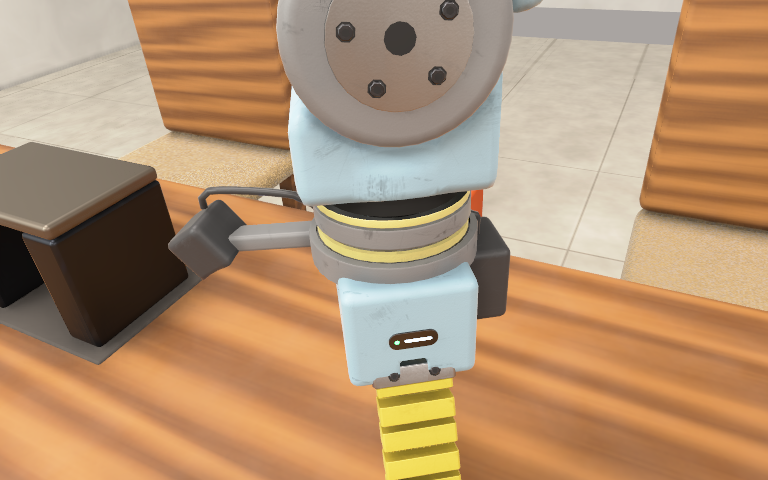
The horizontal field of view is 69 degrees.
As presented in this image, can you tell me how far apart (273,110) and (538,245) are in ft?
3.245

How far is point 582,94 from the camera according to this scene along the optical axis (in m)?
2.989

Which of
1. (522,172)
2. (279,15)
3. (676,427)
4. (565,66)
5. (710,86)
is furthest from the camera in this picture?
(565,66)

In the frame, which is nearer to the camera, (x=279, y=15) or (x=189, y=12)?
(x=279, y=15)

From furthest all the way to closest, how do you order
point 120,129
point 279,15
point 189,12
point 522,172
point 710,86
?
1. point 120,129
2. point 522,172
3. point 189,12
4. point 710,86
5. point 279,15

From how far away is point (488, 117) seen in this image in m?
0.183

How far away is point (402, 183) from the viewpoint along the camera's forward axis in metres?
0.189

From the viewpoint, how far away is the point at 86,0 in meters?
4.082

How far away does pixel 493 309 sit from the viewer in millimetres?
244

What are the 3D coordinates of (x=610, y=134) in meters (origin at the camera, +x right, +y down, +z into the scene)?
(1.030, -0.480, 2.539)

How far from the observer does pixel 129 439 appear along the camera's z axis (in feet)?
1.182

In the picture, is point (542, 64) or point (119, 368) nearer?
point (119, 368)

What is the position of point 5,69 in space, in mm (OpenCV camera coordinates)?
(-2497, -1125, 3683)

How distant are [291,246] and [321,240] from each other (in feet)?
0.062

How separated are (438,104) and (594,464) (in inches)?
10.14

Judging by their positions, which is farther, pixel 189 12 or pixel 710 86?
pixel 189 12

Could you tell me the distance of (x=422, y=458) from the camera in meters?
0.230

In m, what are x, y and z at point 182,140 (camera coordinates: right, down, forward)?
(-0.528, -0.261, 1.462)

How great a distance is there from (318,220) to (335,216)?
1.4cm

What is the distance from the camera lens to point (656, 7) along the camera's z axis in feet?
14.579

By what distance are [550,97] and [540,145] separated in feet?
2.069

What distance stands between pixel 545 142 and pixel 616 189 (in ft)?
1.599

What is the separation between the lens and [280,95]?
4.171ft
